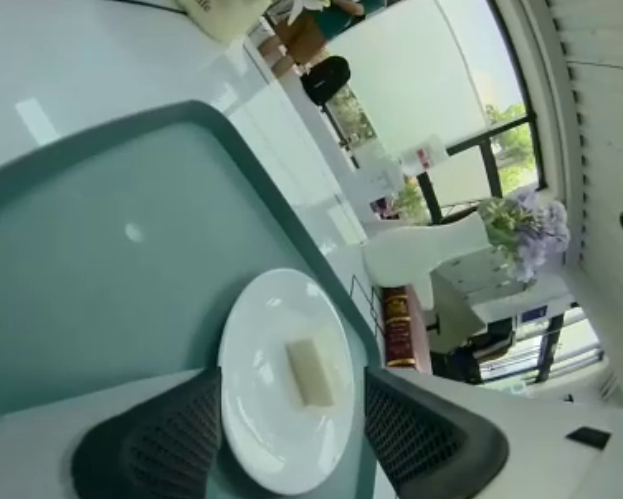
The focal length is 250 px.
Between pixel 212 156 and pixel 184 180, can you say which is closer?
pixel 184 180

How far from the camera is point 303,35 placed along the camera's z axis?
1647mm

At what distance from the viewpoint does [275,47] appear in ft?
6.01

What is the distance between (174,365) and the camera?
10.0 cm

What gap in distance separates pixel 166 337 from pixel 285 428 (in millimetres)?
101

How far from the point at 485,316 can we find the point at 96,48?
4029 millimetres

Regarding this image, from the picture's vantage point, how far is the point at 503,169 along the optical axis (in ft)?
8.55

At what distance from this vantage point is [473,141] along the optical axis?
2.49 meters

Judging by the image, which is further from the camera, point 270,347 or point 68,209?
point 270,347

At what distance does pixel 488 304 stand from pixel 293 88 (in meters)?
3.52

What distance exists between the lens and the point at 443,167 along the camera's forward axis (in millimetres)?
2793

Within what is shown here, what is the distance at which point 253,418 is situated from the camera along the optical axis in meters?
0.13

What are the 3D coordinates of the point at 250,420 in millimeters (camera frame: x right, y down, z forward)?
(-36, 103, 130)

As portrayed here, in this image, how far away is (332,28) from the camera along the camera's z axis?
5.202 feet

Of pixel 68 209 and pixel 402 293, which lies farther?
pixel 402 293

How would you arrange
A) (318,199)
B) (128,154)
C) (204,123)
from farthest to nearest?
(318,199)
(204,123)
(128,154)

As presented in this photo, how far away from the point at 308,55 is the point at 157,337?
2.43 metres

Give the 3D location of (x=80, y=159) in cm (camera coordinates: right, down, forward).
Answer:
(-10.5, -4.2, 8.4)

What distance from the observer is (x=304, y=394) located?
169 mm

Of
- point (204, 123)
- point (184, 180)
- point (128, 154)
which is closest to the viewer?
point (128, 154)

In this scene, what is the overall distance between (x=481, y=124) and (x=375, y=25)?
157.9cm

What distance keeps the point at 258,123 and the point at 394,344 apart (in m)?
0.38

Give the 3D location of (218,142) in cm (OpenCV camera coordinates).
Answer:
(-7.3, -8.5, 18.1)
